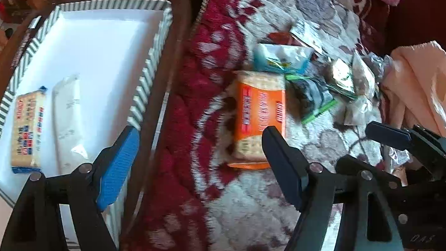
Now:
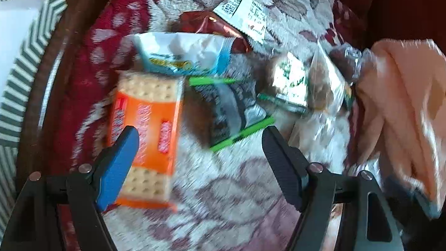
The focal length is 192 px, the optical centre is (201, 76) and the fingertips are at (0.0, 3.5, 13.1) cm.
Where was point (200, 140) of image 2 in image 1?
[294, 118]
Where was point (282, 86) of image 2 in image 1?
[339, 79]
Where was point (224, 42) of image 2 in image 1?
[309, 50]
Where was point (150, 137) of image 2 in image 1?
[270, 113]
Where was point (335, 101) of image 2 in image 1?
[370, 89]
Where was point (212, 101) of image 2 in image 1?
[304, 88]
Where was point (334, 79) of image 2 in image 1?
[368, 74]
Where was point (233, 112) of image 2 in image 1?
[317, 94]
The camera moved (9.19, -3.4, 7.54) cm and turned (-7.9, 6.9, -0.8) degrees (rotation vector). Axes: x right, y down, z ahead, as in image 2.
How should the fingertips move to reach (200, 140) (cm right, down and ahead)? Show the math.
Same point in image 1: (294, 118)
Lens distortion: too large to triangulate
Estimated depth ≈ 16.4 cm
Right of the camera ≈ 0.0 cm
Down from the camera ≈ 5.7 cm
From the fingertips = (right, down, depth) - fingertips = (0.0, 5.7, 16.4) - (0.0, 3.5, 13.1) = (0.0, 2.2, 3.3) cm
Would closing now pinch that exact spot? no
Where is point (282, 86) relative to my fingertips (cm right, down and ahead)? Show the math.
Same point in image 1: (339, 79)
Lens distortion: significant, but it mostly cancels in the depth
Corrected for the turn = (339, 79) rotated by (7.9, -6.9, 0.8) degrees = (307, 55)
Parallax in y = 55 - 86 = -31 px
Pixels from centre = 55 - 76 = -21 px
Depth = (focal length × move down - pixels from centre × move ahead) / parallax = (192 × (-3.4) - (-21) × 7.54) / (-31) = (-652.8 - (-158.34)) / (-31) = -494.46 / (-31) = 16.0 cm
Right of the camera ≈ 7.2 cm
Down from the camera ≈ 0.9 cm
From the fingertips = (right, down, depth) - fingertips = (7.2, 0.9, 16.0) - (0.0, 3.5, 13.1) = (7.2, -2.6, 2.9) cm
Would closing now pinch that exact spot? no
